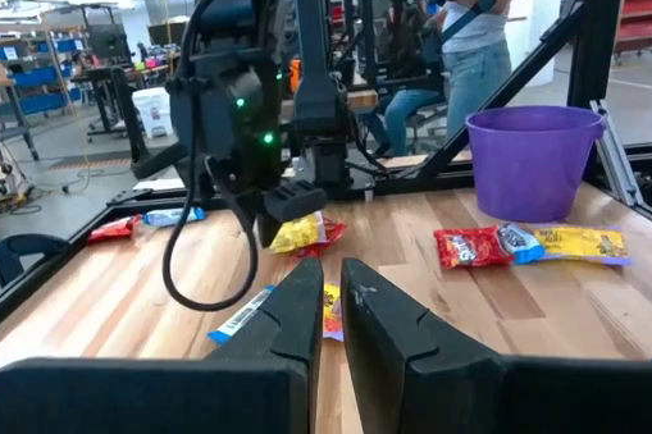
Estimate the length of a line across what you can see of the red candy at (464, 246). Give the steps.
Actual size ≈ 6.5 cm
Opposite edges: (438, 249), (501, 244)
Size in pixels = √((501 − 438)² + (249 − 244)²) = 63 px
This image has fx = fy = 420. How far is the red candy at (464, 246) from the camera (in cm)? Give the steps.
Depth = focal length × actual size ÷ size in pixels = 420 × 6.5 ÷ 63 = 43.3 cm
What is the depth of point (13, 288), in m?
0.471
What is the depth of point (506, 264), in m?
0.428
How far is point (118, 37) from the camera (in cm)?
469.0
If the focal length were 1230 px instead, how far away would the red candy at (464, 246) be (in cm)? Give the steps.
Depth = focal length × actual size ÷ size in pixels = 1230 × 6.5 ÷ 63 = 126.9 cm
